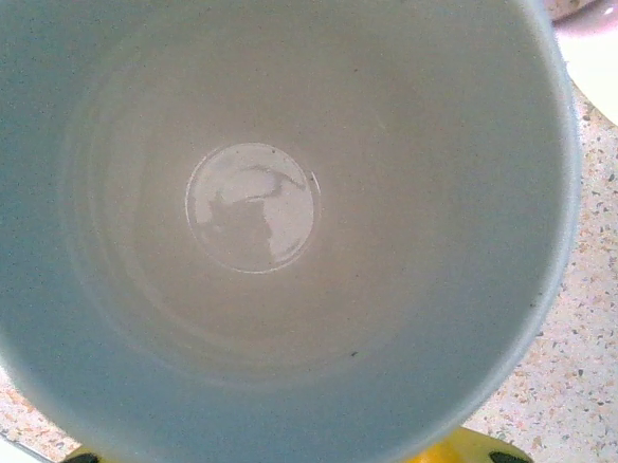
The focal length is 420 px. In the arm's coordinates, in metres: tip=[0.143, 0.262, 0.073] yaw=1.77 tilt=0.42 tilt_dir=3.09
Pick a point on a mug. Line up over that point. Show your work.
Mug: pixel (260, 235)
Spot straight below the gripper: (271, 340)
Error right in the image ≈ -0.004 m
Error up in the image ≈ 0.040 m
Image right, in the arm's axes = (cos(yaw), sin(yaw)) = (cos(1.77), sin(1.77)) = (-0.198, 0.980)
Image up, in the arm's axes = (-sin(yaw), cos(yaw)) = (-0.980, -0.198)
Move = error right × image right + error up × image up = -0.004 × (-0.198, 0.980) + 0.040 × (-0.980, -0.198) = (-0.038, -0.012) m
Target = tip + move = (0.143, 0.262) + (-0.038, -0.012) = (0.105, 0.250) m
Distance to move = √((-0.038)² + (-0.012)²) = 0.040 m
Already lined up (within 0.02 m)? 0.040 ≥ 0.02, so no
